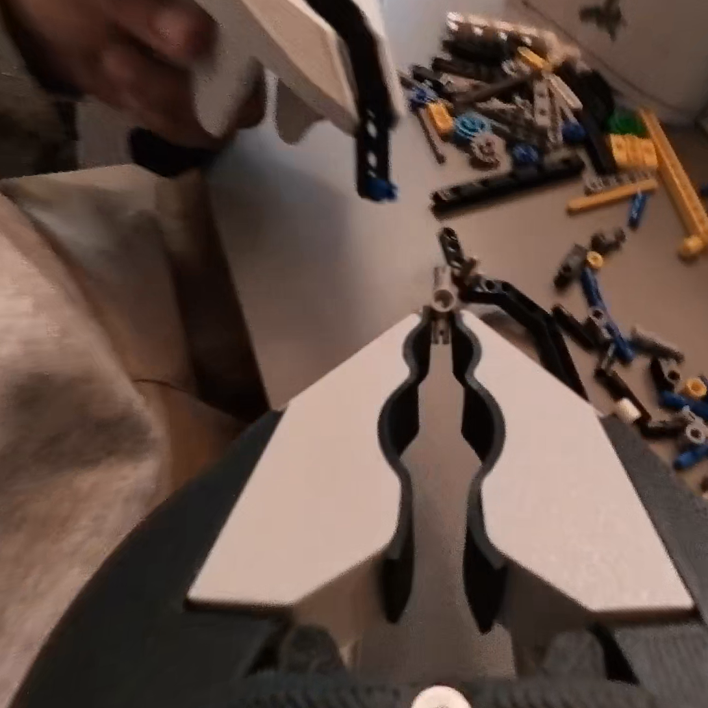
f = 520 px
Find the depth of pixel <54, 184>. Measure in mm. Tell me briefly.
The range from the camera to pixel <54, 184> is 329 millimetres.
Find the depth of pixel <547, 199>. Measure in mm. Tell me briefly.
The range from the camera to pixel <547, 199> is 253 millimetres.
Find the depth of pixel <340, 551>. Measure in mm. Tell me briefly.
The range from the camera to pixel <340, 551> is 71 millimetres.
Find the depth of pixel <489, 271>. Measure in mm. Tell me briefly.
The range from the camera to pixel <489, 271> is 230 millimetres.
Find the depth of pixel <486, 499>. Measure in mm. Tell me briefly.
The range from the camera to pixel <486, 499> is 75 millimetres.
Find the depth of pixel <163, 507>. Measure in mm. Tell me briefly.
The range from the camera to pixel <163, 507> is 82 millimetres.
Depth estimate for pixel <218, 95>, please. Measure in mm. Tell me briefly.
Pixel <218, 95> sits 183 millimetres from the camera.
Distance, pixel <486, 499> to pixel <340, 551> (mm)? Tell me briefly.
Going straight from pixel <486, 499> to pixel <340, 551> covers 22 millimetres.
